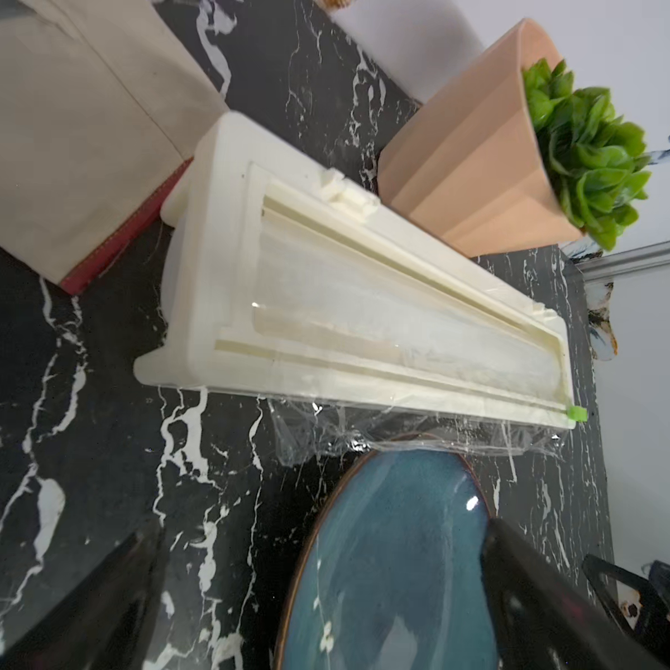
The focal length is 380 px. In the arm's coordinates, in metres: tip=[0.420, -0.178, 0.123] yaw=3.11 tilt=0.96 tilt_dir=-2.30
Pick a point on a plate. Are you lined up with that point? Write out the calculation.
Plate: at (387, 596)
Going straight down, the gripper lands at: (167, 484)
Gap right in the picture ≈ 0.138 m
Gap up in the picture ≈ -0.077 m
Picture right, in the arm's axes = (cos(yaw), sin(yaw)) = (cos(3.11), sin(3.11)) = (-1.000, 0.032)
Picture up, in the arm's axes = (-sin(yaw), cos(yaw)) = (-0.032, -1.000)
Move = gap right × picture right + gap up × picture up = 0.138 × (-1.000, 0.032) + (-0.077) × (-0.032, -1.000) = (-0.136, 0.081) m
Target = tip + move = (0.420, -0.178) + (-0.136, 0.081) = (0.284, -0.097) m
Distance to move = √((-0.136)² + 0.081²) = 0.158 m
Lined up (within 0.02 m)? 0.158 ≥ 0.02, so no
